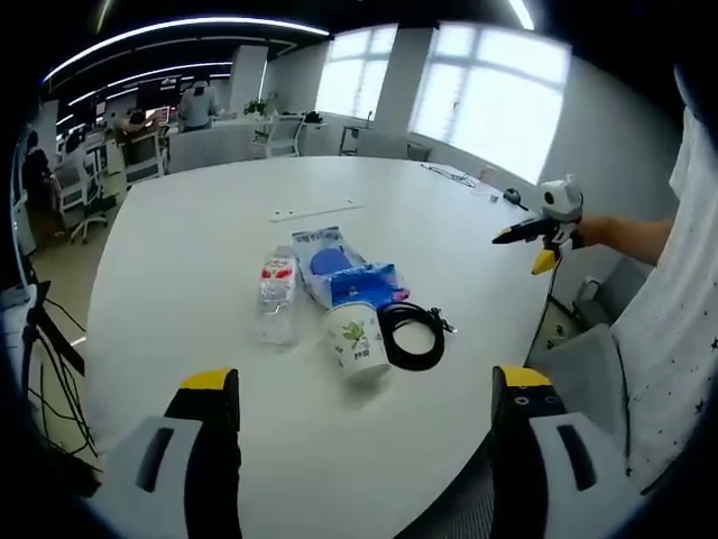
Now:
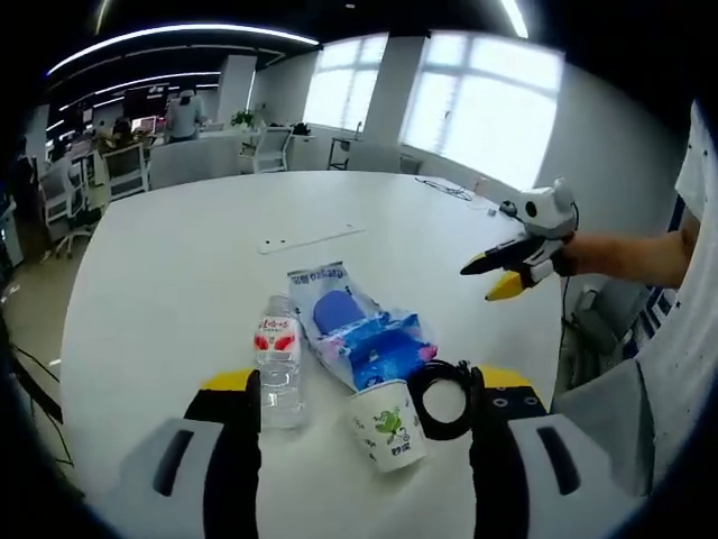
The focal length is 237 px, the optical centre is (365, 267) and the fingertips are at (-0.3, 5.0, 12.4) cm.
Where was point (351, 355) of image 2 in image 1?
[332, 283]
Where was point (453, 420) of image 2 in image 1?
[421, 353]
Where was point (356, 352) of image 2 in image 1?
[337, 282]
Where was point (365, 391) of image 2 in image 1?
[337, 307]
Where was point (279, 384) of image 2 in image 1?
[276, 306]
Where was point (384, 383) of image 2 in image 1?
[353, 303]
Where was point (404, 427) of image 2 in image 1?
[366, 337]
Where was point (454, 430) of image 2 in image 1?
[422, 362]
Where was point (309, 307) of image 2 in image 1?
[307, 258]
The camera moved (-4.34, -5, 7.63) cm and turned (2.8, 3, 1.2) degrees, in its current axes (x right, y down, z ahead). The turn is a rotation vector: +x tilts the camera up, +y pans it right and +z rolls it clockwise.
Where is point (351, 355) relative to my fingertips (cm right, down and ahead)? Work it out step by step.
Same point in image 1: (332, 283)
Lens distortion: too large to triangulate
Estimated depth ≈ 22.5 cm
Right of the camera ≈ -1.4 cm
Down from the camera ≈ 8.8 cm
From the fingertips = (right, down, depth) - fingertips = (-1.4, 8.8, 22.5) - (-0.3, 5.0, 12.4) = (-1.1, 3.8, 10.1) cm
If I closed now, would that point be between the fingertips? no
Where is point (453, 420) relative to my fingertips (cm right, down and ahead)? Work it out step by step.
Same point in image 1: (421, 353)
Lens distortion: too large to triangulate
Estimated depth ≈ 23.1 cm
Right of the camera ≈ 10.8 cm
Down from the camera ≈ 18.8 cm
From the fingertips = (right, down, depth) - fingertips = (10.8, 18.8, 23.1) - (-0.3, 5.0, 12.4) = (11.1, 13.8, 10.7) cm
If I closed now, would that point be between the fingertips? no
